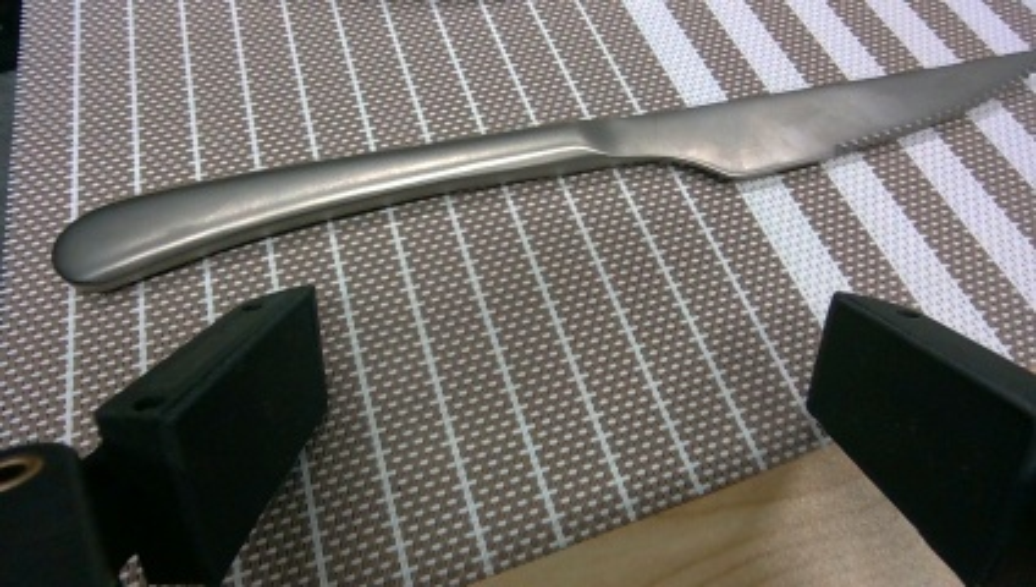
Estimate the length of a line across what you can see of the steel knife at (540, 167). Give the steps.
True span: about 21.7 cm
Edges: (51, 253), (999, 88)
Apparent span = sqrt((999 - 51)^2 + (253 - 88)^2) = 962 px
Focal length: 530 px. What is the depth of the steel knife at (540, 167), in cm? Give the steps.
Depth = focal length * true span / apparent span = 530 * 21.7 / 962 = 12.0 cm
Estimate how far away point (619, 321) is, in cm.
10.6
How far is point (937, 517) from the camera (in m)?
0.067
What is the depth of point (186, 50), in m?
0.135
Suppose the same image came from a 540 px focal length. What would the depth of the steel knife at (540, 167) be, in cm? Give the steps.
Depth = focal length * true span / apparent span = 540 * 21.7 / 962 = 12.2 cm
